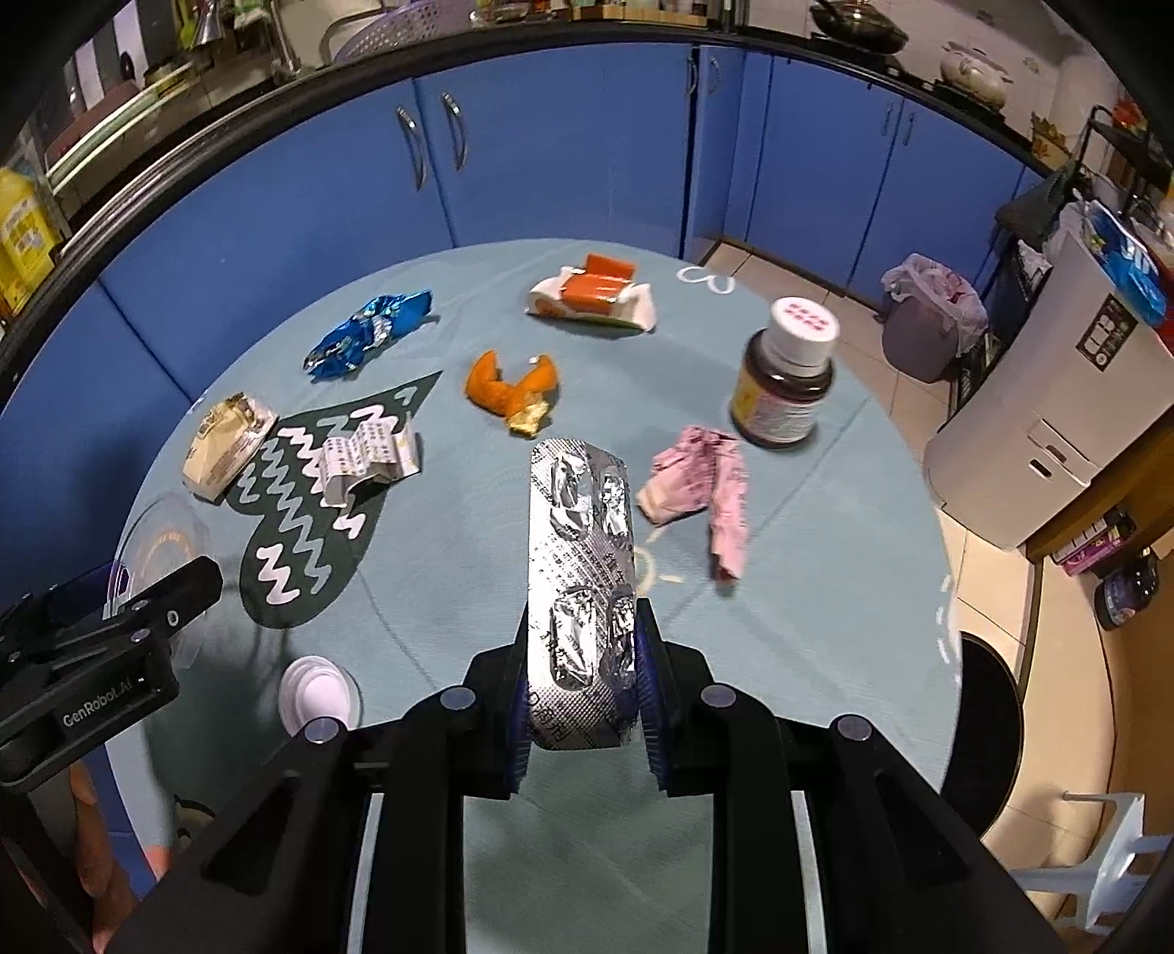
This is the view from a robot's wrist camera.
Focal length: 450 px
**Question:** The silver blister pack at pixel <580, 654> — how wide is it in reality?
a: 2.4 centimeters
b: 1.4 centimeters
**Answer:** a

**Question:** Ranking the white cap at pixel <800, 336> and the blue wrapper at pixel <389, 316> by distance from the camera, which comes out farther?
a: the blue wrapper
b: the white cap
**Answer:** a

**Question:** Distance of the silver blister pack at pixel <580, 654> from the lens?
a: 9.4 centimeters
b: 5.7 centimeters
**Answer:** a

